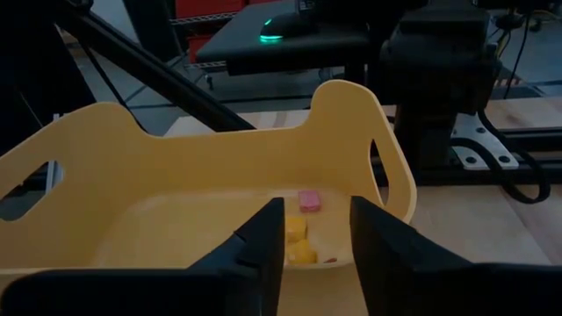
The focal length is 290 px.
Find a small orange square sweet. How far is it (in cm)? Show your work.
Pixel: (295, 222)
Edges: (295, 216), (295, 241)
Size in pixels = 241 - 216 = 25 px
Physical size ≈ 2.4 cm
Distance = focal length × physical size / size in pixels = 290 × 2.4 / 25 = 27.8 cm
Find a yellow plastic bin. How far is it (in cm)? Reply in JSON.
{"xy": [154, 196], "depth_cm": 31.3}
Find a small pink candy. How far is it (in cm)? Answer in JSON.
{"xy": [309, 197], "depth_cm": 29.2}
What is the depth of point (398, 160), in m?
0.15
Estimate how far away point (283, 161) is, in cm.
29.4
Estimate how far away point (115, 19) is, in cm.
308.3
